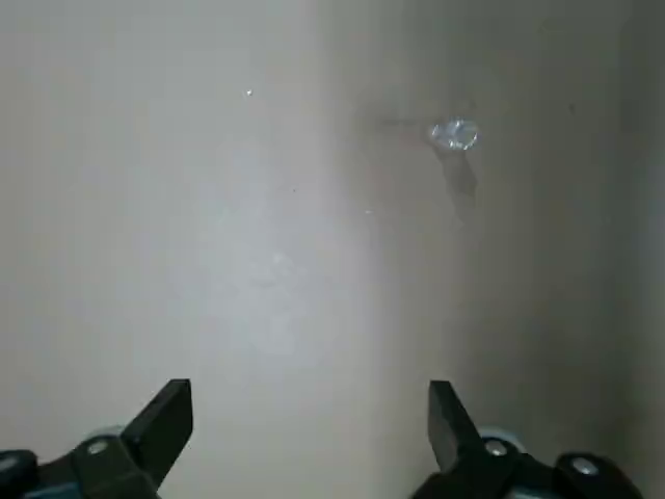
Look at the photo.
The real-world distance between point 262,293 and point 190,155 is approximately 17 centimetres.
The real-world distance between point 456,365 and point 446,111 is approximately 30 centimetres.
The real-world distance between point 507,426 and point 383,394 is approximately 17 centimetres.
